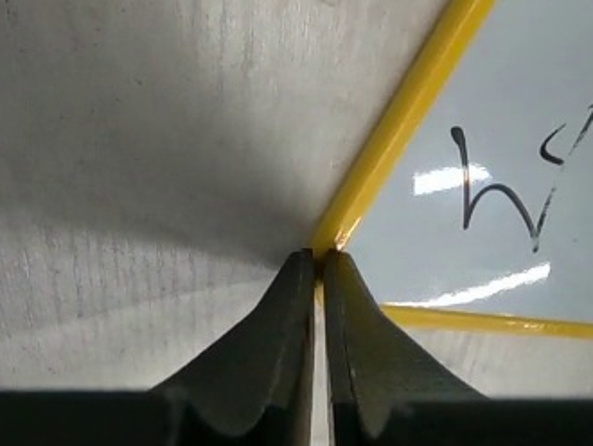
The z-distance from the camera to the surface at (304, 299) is 117 mm.
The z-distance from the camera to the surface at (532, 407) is 33 mm.
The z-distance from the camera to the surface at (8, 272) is 124 mm.
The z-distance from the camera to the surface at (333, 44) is 118 mm.
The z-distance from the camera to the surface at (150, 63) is 109 mm.
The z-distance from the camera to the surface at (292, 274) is 127 mm.
